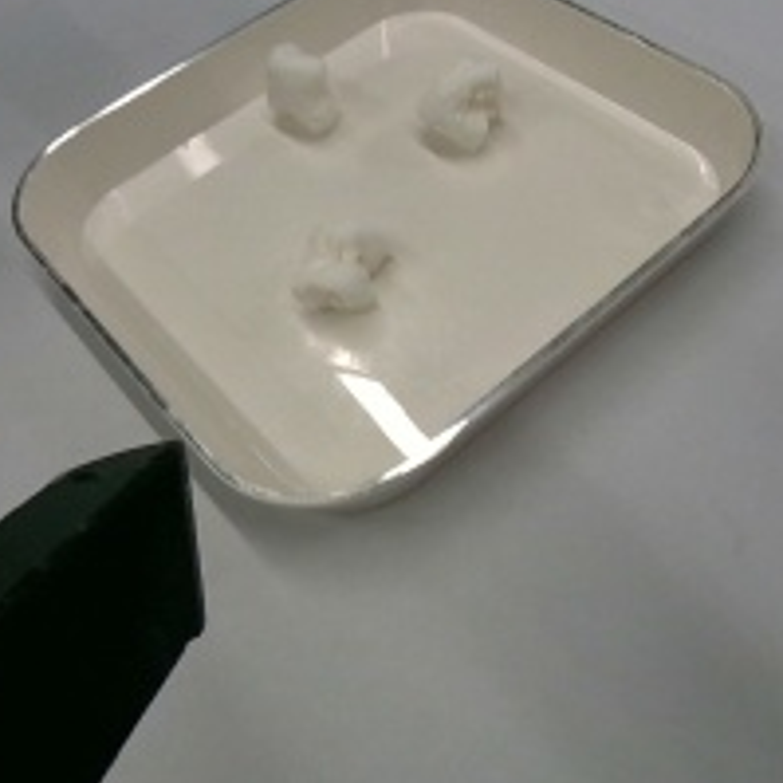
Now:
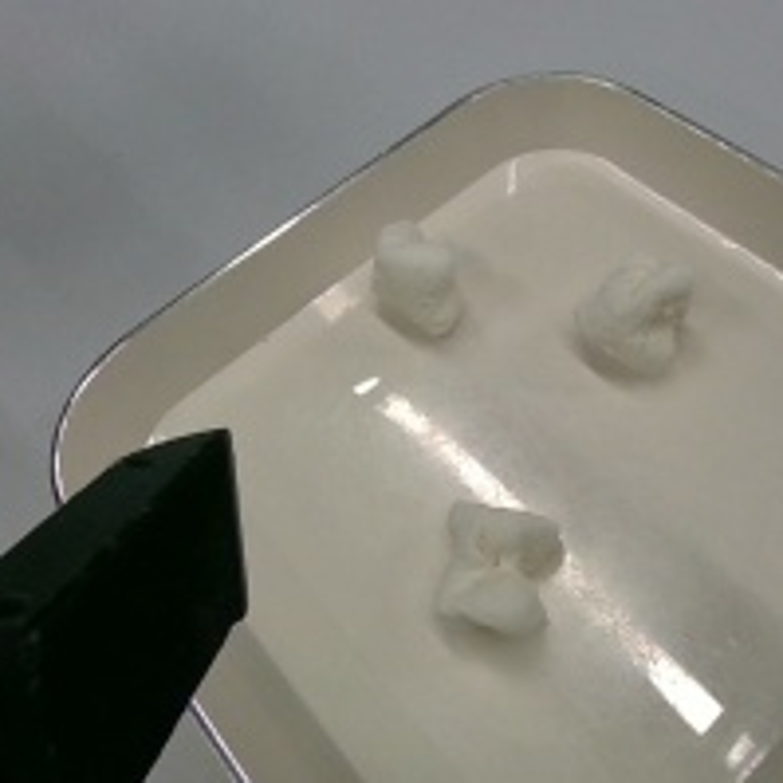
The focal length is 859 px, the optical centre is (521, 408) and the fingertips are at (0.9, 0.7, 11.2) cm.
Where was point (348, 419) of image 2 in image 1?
[246, 190]
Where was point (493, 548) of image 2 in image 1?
[337, 245]
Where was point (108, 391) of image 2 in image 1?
[64, 165]
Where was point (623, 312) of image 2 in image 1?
[446, 96]
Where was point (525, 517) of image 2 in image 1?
[361, 229]
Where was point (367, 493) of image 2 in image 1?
[255, 236]
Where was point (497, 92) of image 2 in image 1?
out of view
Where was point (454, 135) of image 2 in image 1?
out of view
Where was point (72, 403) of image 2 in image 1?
[35, 165]
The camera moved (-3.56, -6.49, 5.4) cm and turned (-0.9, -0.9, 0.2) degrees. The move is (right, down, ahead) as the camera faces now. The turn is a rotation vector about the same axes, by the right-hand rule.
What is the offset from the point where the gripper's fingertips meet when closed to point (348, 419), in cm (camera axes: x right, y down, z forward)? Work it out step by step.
Same point in image 1: (246, 190)
Lens distortion: small
With the camera's turn undone = (246, 190) rotated by (0.9, 0.9, -0.2) degrees = (259, 178)
Disparity in y = 178 − 419 = -241 px
Pixels from centre = 178 − 408 = -230 px
Depth = (focal length × move down − pixels from centre × move ahead) ÷ disparity = (859 × (-6.49) − (-230) × 5.4) ÷ (-241) = (-5574.91 − (-1242)) ÷ (-241) = -4332.91 ÷ (-241) = 18.0 cm
Right of the camera = (x − centre x) × depth ÷ focal length = (348 − 521) × 18.0 ÷ 859 = -3.6 cm
Down from the camera = (y − centre y) × depth ÷ focal length = (419 − 408) × 18.0 ÷ 859 = 0.2 cm
From the fingertips = (right, down, depth) − fingertips = (-3.6, 0.2, 18.0) − (0.9, 0.7, 11.2) = (-4.5, -0.5, 6.8) cm
If I closed now, would that point be between the fingertips? no
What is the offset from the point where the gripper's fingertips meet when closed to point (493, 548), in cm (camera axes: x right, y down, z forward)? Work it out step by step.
Same point in image 1: (337, 245)
Lens distortion: small
With the camera's turn undone = (337, 245) rotated by (0.9, 0.9, -0.2) degrees = (350, 232)
Disparity in y = 232 − 548 = -316 px
Pixels from centre = 232 − 408 = -176 px
Depth = (focal length × move down − pixels from centre × move ahead) ÷ disparity = (859 × (-6.49) − (-176) × 5.4) ÷ (-316) = (-5574.91 − (-950.4)) ÷ (-316) = -4624.51 ÷ (-316) = 14.6 cm
Right of the camera = (x − centre x) × depth ÷ focal length = (493 − 521) × 14.6 ÷ 859 = -0.5 cm
Down from the camera = (y − centre y) × depth ÷ focal length = (548 − 408) × 14.6 ÷ 859 = 2.4 cm
From the fingertips = (right, down, depth) − fingertips = (-0.5, 2.4, 14.6) − (0.9, 0.7, 11.2) = (-1.4, 1.7, 3.4) cm
If I closed now, would that point be between the fingertips? no
